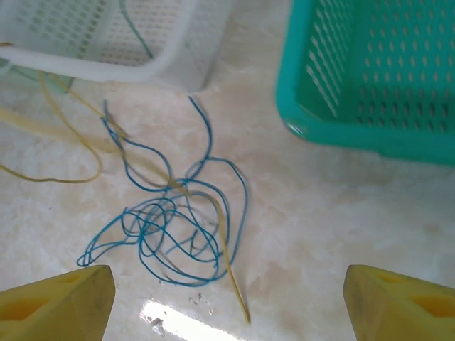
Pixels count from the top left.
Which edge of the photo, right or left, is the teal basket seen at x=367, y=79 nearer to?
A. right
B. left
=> A
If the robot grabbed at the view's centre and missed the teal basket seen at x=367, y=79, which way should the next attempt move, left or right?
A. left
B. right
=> B
